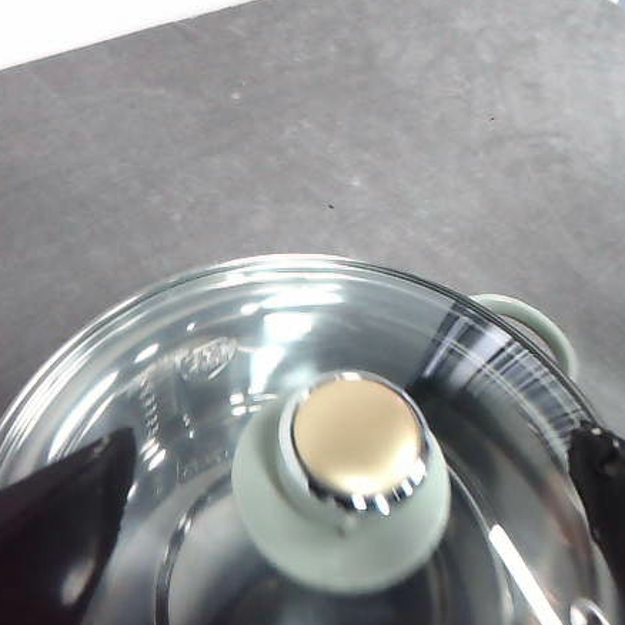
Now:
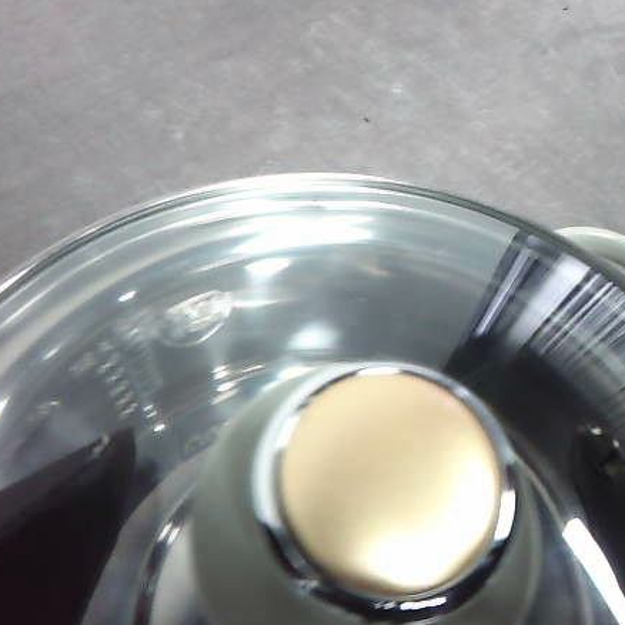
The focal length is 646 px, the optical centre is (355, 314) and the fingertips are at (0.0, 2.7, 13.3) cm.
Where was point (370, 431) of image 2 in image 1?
[347, 410]
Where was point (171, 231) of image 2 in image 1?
[195, 295]
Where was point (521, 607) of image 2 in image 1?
[436, 521]
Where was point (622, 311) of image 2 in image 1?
[517, 356]
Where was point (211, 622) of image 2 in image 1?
[249, 529]
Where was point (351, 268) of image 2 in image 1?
[325, 322]
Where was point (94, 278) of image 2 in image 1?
[137, 331]
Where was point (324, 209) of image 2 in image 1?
[306, 279]
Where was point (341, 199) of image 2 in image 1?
[319, 272]
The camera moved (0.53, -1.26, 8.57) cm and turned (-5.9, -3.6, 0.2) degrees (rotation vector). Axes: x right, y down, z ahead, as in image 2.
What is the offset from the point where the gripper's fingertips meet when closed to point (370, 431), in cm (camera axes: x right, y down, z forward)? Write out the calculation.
In image 1: (347, 410)
Lens distortion: small
Without the rotation = (347, 410) rotated by (5.9, 3.6, -0.2) degrees = (388, 343)
Shift in y = 343 − 431 = -88 px
Pixels from centre = 343 − 314 = 29 px
Depth = (focal length × move down − pixels from centre × move ahead) ÷ shift = (646 × (-1.26) − 29 × 8.57) ÷ (-88) = (-813.96 − 248.53) ÷ (-88) = -1062.49 ÷ (-88) = 12.1 cm
Right of the camera = (x − centre x) × depth ÷ focal length = (370 − 355) × 12.1 ÷ 646 = 0.3 cm
Down from the camera = (y − centre y) × depth ÷ focal length = (431 − 314) × 12.1 ÷ 646 = 2.2 cm
From the fingertips = (right, down, depth) − fingertips = (0.3, 2.2, 12.1) − (0.0, 2.7, 13.3) = (0.3, -0.5, -1.2) cm
Between the fingers? yes
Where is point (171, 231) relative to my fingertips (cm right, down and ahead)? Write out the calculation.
In image 1: (195, 295)
Lens distortion: small
Without the rotation = (195, 295) rotated by (5.9, 3.6, -0.2) degrees = (236, 229)
Shift in x = 236 − 171 = 65 px
Pixels from centre = 236 − 355 = -119 px
Depth = (focal length × move right − pixels from centre × move ahead) ÷ shift = (646 × 0.53 − (-119) × 8.57) ÷ 65 = (342.38 − (-1019.83)) ÷ 65 = 1362.21 ÷ 65 = 21.0 cm
Right of the camera = (x − centre x) × depth ÷ focal length = (171 − 355) × 21.0 ÷ 646 = -6.0 cm
Down from the camera = (y − centre y) × depth ÷ focal length = (231 − 314) × 21.0 ÷ 646 = -2.7 cm
From the fingertips = (right, down, depth) − fingertips = (-6.0, -2.7, 21.0) − (0.0, 2.7, 13.3) = (-6.0, -5.4, 7.7) cm
Between the fingers? no
